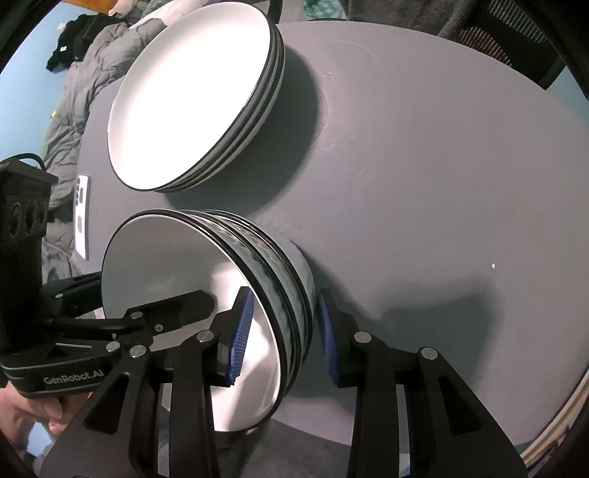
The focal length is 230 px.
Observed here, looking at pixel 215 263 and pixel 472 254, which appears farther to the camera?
pixel 215 263

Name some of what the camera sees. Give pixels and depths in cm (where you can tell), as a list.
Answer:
- phone [82, 217]
- grey table [423, 184]: 11.6 cm

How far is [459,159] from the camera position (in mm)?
105

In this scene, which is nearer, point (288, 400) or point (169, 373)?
point (169, 373)

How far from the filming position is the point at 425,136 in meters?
0.11

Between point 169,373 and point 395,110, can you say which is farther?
point 395,110

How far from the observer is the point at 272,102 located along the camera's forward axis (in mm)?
119

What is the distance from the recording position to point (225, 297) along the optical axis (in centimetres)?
16.1

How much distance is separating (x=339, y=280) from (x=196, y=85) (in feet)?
0.66

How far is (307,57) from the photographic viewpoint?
0.13 m

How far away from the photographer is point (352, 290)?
13.9 cm

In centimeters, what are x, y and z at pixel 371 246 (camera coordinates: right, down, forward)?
(5.1, 0.4, 13.2)

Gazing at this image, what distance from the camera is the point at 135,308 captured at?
0.10 meters

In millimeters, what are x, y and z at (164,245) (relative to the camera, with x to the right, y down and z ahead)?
(-76, 3, 127)

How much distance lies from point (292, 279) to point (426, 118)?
0.417 ft

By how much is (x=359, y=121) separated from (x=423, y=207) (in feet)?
0.22

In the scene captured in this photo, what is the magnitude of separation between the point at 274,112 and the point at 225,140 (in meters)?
0.05

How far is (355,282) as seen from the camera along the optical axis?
0.14 m
